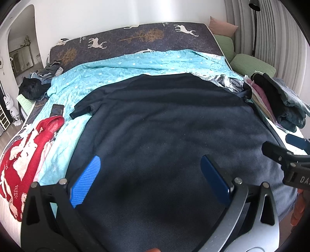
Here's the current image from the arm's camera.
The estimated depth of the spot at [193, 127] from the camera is 8.8 in.
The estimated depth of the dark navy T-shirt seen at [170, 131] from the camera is 8.5 in.
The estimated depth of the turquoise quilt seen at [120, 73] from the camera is 30.8 in.
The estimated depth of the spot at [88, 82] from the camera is 29.0 in.
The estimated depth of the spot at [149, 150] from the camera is 7.5 in.
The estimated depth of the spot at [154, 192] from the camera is 5.7 in.
